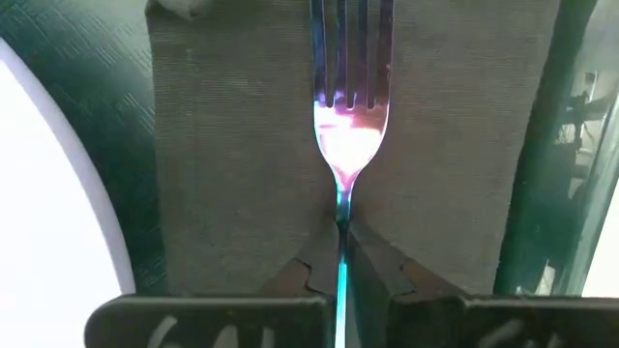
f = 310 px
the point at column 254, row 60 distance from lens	10.1 cm
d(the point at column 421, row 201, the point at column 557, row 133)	5.0 cm
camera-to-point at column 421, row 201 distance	11.5 cm
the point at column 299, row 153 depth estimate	10.8 cm
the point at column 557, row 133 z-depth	10.5 cm
